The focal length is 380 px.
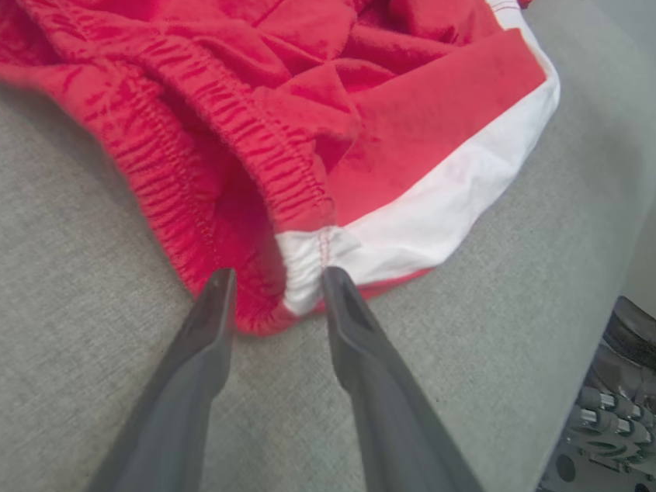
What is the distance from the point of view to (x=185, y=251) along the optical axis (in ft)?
0.34

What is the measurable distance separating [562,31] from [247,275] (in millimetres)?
340

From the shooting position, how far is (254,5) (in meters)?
0.13

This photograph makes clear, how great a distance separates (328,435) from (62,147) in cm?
11.9

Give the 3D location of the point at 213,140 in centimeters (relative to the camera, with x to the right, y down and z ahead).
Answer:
(-3.3, -3.0, 10.6)

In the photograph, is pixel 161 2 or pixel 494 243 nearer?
pixel 161 2

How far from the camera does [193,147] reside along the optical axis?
103 millimetres

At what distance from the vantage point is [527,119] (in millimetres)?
177

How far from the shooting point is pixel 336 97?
115mm

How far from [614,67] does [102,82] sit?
1.266 ft

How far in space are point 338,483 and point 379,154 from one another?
0.341 feet

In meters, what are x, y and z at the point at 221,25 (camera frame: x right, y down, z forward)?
(-0.033, -0.068, 0.111)

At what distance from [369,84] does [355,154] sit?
36 mm

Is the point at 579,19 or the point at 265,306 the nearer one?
the point at 265,306

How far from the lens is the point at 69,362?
90mm

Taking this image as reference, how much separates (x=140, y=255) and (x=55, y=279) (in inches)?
0.89

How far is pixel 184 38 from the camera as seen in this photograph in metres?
0.10

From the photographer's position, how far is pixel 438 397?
136 millimetres

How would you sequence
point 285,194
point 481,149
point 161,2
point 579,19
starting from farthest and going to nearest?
point 579,19 > point 481,149 > point 161,2 > point 285,194

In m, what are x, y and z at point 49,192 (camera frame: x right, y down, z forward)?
(-0.081, -0.016, 0.102)

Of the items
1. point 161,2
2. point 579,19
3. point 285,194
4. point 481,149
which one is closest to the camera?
point 285,194

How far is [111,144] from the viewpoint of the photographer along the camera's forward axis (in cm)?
8.7

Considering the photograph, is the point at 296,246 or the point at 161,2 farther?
the point at 161,2
